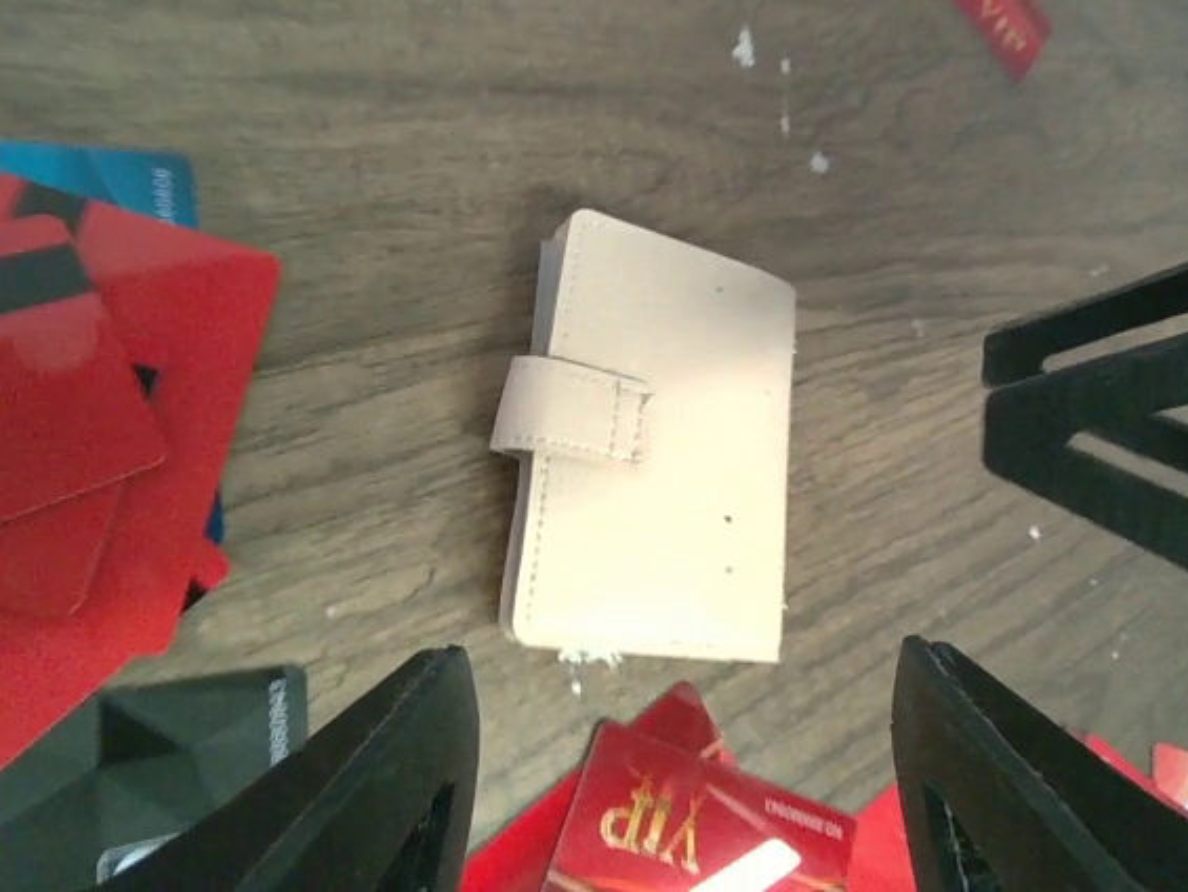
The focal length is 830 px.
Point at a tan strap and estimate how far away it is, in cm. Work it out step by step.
Position in the image: (572, 409)
Opposite edges: (500, 401), (642, 420)
Apparent size = sqrt((642 - 500)**2 + (420 - 401)**2) = 143 px
Real size ~ 3.3 cm
Depth = focal length * real size / apparent size = 830 * 3.3 / 143 = 19.2 cm
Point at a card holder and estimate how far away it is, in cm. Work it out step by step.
Position in the image: (642, 419)
Opposite edges: (632, 652), (649, 232)
Apparent size = sqrt((649 - 632)**2 + (652 - 232)**2) = 420 px
Real size ~ 10.3 cm
Depth = focal length * real size / apparent size = 830 * 10.3 / 420 = 20.4 cm
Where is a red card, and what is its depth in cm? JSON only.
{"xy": [183, 293], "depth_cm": 17.1}
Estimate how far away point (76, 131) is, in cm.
16.9
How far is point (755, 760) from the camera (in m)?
0.217
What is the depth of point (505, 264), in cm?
21.3
